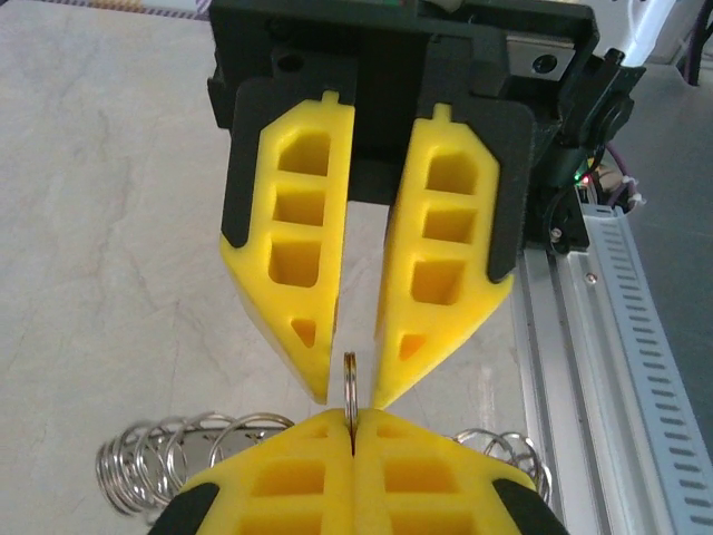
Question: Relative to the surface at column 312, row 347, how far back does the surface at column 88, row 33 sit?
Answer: The surface at column 88, row 33 is 51.4 cm farther back.

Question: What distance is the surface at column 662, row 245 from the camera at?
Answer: 42.5 cm.

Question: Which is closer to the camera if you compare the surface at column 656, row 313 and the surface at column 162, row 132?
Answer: Closer: the surface at column 656, row 313

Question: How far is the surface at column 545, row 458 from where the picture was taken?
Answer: 30.3 cm or so.

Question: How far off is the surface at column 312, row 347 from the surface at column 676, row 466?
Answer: Just about 34.4 cm.

